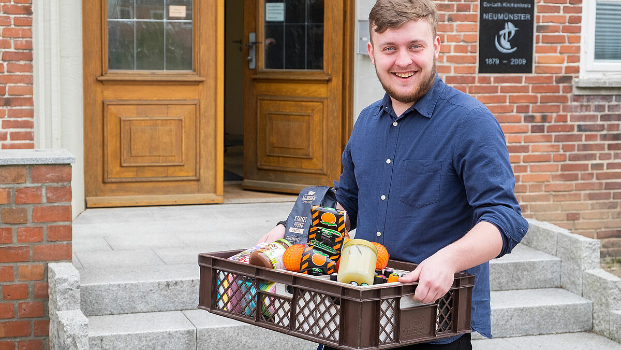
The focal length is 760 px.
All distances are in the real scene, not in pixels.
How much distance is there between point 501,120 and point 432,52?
4528 mm

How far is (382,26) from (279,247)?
677 mm

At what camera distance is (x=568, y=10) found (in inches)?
257

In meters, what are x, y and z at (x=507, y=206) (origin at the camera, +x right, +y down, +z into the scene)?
(0.52, 0.08, 2.02)

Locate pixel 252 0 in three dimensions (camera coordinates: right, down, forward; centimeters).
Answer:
(-55, -165, 725)

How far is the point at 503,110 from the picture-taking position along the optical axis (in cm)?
645

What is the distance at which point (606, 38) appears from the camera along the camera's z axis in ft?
22.4

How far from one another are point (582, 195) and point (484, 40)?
1.67 meters

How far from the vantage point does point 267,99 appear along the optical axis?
7324mm

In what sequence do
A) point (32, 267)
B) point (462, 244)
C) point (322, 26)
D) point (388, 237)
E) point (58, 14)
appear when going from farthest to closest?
point (322, 26), point (58, 14), point (32, 267), point (388, 237), point (462, 244)

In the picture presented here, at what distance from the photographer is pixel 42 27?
5617 millimetres

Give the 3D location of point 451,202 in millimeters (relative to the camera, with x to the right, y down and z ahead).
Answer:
(403, 78, 2180)

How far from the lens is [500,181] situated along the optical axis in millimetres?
2023

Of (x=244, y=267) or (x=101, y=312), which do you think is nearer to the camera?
(x=244, y=267)

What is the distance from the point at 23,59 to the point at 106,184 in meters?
1.34

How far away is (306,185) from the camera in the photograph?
710 centimetres

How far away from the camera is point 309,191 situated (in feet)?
7.90

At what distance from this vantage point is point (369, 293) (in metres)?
1.83

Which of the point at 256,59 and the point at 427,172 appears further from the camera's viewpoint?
the point at 256,59

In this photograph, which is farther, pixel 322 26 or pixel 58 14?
pixel 322 26

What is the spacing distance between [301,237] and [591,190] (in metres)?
5.14

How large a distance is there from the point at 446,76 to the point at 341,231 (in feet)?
14.2

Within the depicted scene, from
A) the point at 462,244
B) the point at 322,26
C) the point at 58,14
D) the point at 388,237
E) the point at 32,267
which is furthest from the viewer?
the point at 322,26
